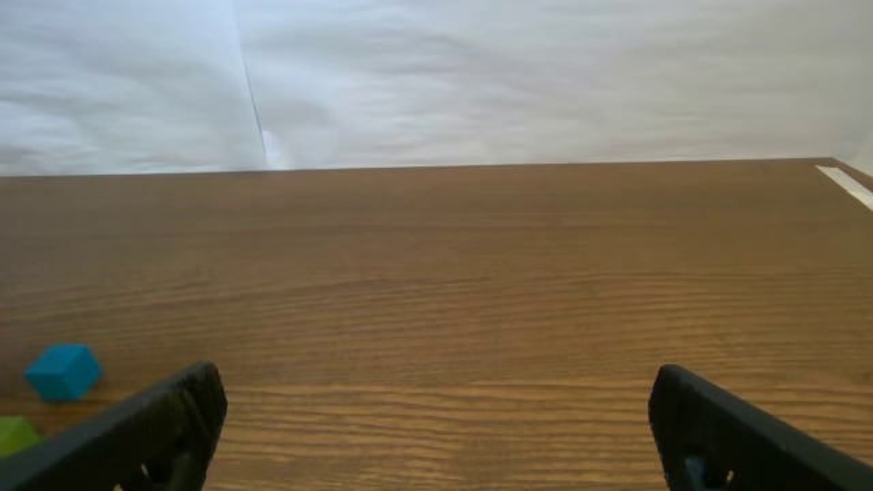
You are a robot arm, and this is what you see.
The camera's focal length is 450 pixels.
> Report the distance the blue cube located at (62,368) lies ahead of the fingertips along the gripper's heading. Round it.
Around 15 centimetres
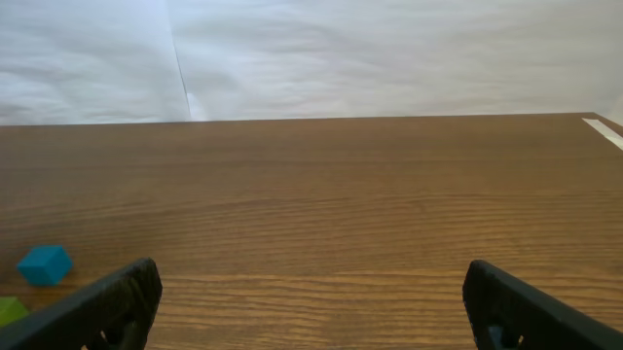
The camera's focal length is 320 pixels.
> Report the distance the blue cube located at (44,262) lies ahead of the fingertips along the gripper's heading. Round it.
Around 15 centimetres
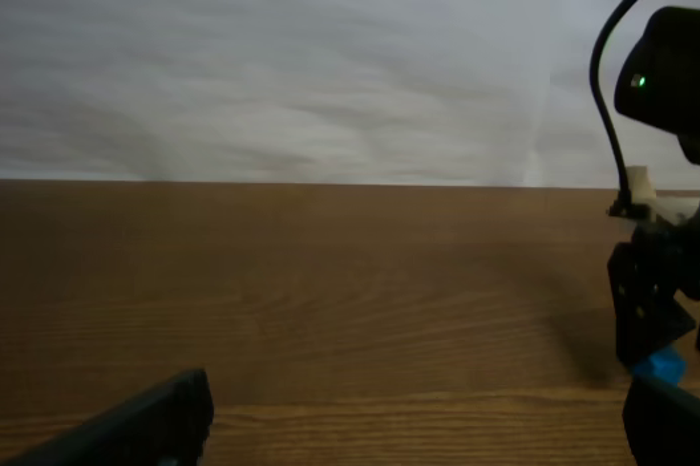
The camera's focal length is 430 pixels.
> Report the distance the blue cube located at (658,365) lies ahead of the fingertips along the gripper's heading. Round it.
Around 18 centimetres
